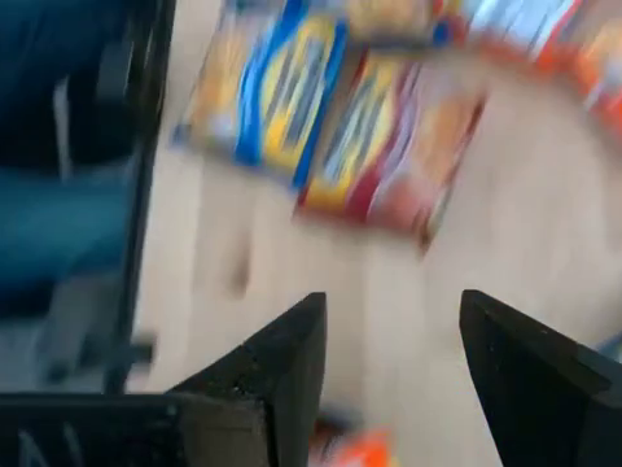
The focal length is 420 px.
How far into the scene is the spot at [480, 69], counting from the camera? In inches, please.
13.8in

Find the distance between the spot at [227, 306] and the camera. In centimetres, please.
33.7cm

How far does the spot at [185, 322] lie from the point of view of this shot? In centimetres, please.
34.0cm

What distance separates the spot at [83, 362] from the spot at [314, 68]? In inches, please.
11.7in

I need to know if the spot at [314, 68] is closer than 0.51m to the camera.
Yes

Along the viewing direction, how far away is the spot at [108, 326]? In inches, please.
13.8in

